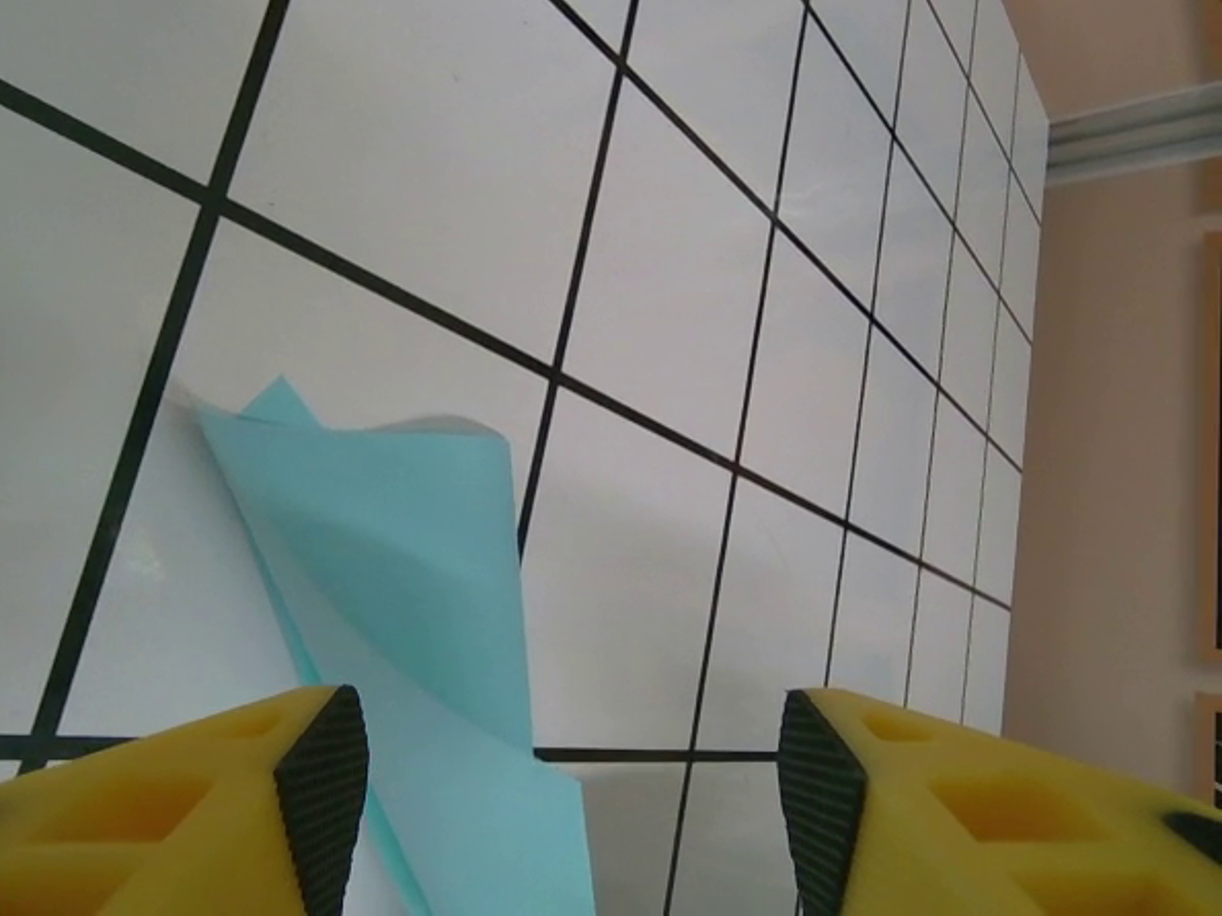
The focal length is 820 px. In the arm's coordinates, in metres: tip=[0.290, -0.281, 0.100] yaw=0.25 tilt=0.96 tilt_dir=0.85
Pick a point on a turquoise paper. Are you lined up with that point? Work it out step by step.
Turquoise paper: pixel (380, 530)
Going straight down, the gripper lands at: (206, 614)
Offset right in the image ≈ 0.038 m
Offset up in the image ≈ 0.013 m
Image right, in the arm's axes = (cos(yaw), sin(yaw)) = (cos(0.25), sin(0.25)) = (0.969, 0.247)
Image up, in the arm's axes = (-sin(yaw), cos(yaw)) = (-0.247, 0.969)
Move = offset right * image right + offset up * image up = 0.038 * (0.969, 0.247) + 0.013 * (-0.247, 0.969) = (0.034, 0.022) m
Goal = tip + move = (0.290, -0.281) + (0.034, 0.022) = (0.324, -0.259) m
Length of the move = sqrt(0.034^2 + 0.022^2) = 0.040 m
Lined up (within 0.02 m)? 0.040 >= 0.02, so no
